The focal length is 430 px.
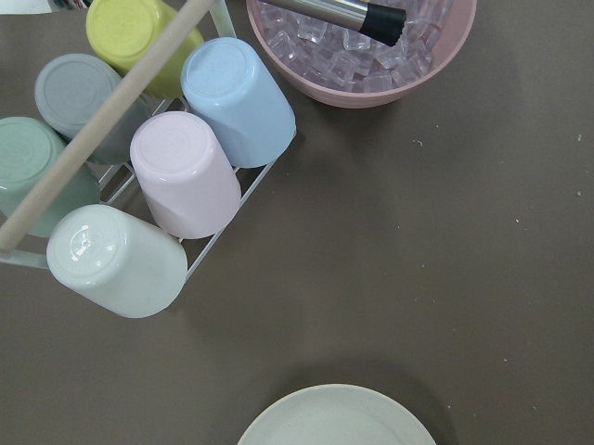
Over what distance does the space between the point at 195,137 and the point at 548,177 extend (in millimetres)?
358

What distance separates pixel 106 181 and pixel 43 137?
0.505 ft

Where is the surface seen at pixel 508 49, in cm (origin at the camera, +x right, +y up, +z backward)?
(22.6, 18.9, -46.2)

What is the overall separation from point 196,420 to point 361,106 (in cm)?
33.2

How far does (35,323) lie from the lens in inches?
16.77

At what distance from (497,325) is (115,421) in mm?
378

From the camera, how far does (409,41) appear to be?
41.4 centimetres

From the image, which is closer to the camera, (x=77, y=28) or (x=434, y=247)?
(x=434, y=247)

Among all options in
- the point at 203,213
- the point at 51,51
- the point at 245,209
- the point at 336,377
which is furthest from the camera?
the point at 51,51

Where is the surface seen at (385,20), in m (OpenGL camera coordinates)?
(0.076, 0.175, -0.370)

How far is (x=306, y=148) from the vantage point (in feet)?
1.47

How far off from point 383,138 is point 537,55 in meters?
0.19

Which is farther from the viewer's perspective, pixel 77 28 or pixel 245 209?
pixel 77 28

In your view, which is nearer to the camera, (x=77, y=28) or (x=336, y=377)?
(x=336, y=377)

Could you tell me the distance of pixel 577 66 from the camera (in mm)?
457

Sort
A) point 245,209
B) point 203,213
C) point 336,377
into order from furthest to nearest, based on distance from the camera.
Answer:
point 245,209
point 336,377
point 203,213

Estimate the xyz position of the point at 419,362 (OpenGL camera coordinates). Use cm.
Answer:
(11.6, -13.1, -41.4)

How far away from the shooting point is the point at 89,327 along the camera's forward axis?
1.393 ft

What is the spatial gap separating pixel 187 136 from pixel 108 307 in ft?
0.44

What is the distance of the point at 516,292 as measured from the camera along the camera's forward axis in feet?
1.38

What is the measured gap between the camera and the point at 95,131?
10.81 inches

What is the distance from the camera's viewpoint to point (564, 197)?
1.429 feet

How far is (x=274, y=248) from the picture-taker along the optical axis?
434 millimetres
